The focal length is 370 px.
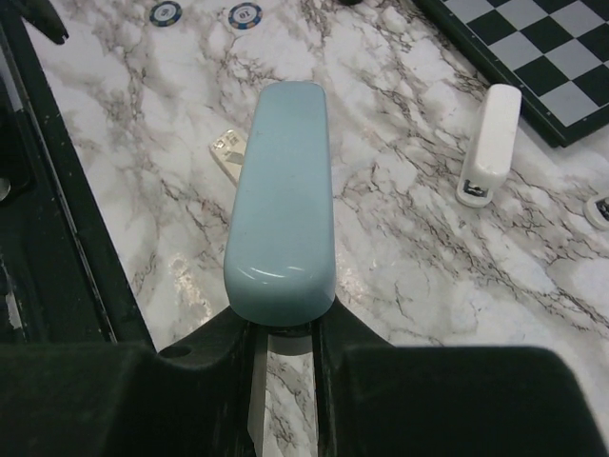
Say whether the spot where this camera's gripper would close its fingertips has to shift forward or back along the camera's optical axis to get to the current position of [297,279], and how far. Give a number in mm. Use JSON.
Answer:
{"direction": "back", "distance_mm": 63}

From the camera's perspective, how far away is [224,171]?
0.357 m

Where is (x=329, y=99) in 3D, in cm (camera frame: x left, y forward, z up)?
(-2.3, 37.7, 13.2)

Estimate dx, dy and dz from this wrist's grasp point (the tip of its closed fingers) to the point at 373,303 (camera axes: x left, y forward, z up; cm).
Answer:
(-6.0, 15.3, -3.9)

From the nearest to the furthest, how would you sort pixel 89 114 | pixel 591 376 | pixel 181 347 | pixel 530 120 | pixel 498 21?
pixel 181 347
pixel 591 376
pixel 530 120
pixel 498 21
pixel 89 114

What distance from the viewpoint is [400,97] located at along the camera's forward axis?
1.210ft

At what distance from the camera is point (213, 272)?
1.067ft

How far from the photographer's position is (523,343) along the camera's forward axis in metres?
0.280

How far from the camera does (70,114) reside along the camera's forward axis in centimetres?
40.6

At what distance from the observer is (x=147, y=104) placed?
0.400 meters

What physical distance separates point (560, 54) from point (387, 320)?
294mm

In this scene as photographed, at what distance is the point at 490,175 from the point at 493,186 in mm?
11

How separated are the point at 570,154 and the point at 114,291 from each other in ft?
1.395

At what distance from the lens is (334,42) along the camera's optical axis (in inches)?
15.84

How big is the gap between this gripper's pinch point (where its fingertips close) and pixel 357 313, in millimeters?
166

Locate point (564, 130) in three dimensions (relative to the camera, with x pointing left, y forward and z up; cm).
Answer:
(-22.0, 31.5, 8.5)

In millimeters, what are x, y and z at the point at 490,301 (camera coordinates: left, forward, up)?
(-145, 293, -56)

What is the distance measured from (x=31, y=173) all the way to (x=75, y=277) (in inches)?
5.14

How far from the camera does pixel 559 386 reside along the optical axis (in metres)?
0.033

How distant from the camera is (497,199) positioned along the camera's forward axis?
32.2cm

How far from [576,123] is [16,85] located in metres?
0.585

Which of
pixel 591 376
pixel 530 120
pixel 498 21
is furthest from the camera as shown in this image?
pixel 498 21

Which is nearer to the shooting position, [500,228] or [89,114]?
[500,228]

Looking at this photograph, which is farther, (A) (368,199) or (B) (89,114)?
(B) (89,114)

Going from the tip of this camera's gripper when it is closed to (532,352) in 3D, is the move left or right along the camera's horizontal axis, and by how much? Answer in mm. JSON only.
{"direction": "right", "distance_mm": 27}

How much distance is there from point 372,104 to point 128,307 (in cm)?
29.6

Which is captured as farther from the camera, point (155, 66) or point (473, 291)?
point (155, 66)
